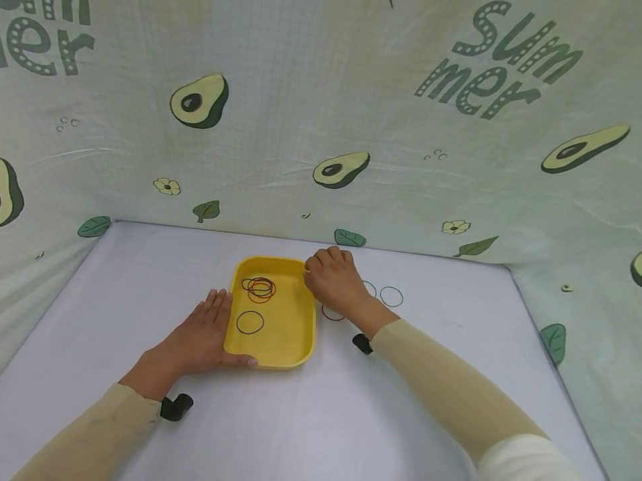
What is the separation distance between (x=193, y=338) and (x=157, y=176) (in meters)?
0.376

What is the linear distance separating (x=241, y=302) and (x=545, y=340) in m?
0.611

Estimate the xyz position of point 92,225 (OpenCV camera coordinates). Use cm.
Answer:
(-50.7, -3.6, 62.8)

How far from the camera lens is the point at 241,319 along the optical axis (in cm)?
59.1

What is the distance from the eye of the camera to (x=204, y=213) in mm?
684

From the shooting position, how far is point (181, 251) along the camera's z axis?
0.688 m

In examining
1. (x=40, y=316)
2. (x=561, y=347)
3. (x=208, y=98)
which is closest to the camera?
(x=208, y=98)

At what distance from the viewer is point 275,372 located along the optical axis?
0.528 meters

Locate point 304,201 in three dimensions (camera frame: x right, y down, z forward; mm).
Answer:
(-36, -92, 649)

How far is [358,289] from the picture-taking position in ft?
1.707

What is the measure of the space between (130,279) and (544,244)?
88.7cm

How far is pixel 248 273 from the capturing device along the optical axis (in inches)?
25.80

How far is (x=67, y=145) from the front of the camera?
0.466 meters

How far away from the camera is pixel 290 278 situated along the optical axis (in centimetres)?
67.7

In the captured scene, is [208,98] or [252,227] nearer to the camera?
[208,98]

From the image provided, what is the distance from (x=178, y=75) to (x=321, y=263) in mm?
392

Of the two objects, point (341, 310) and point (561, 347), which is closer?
point (341, 310)

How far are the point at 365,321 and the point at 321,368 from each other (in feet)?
0.466

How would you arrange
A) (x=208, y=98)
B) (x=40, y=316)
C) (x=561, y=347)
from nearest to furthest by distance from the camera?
(x=208, y=98), (x=40, y=316), (x=561, y=347)

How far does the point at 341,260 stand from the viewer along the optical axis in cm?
55.0

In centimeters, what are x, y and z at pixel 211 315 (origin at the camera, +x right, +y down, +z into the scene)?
(-18.9, 14.5, 51.0)

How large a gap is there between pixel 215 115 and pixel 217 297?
0.352 meters

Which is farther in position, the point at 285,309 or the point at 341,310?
the point at 285,309
